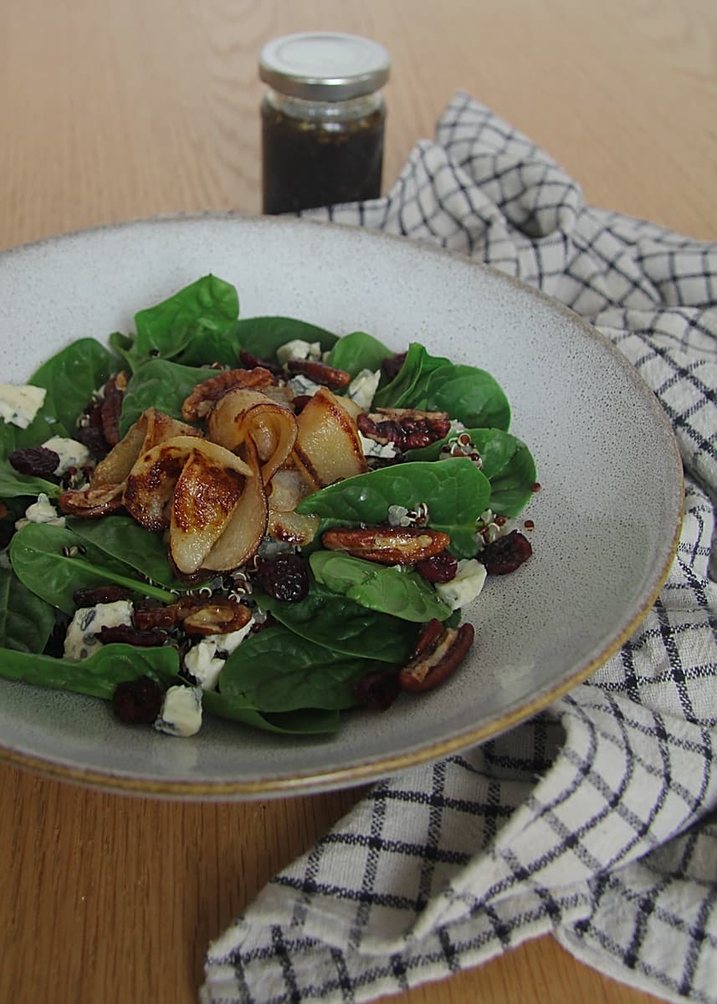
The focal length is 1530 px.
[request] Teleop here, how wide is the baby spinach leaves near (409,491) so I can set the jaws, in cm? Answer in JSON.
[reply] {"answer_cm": 3.0}
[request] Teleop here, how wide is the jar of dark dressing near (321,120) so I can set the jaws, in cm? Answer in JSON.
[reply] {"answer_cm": 5.1}
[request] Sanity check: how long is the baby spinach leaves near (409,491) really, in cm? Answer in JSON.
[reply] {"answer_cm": 5.8}
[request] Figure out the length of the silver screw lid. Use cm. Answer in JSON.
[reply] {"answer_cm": 5.3}
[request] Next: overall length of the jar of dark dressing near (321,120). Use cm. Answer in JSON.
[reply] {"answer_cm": 7.3}
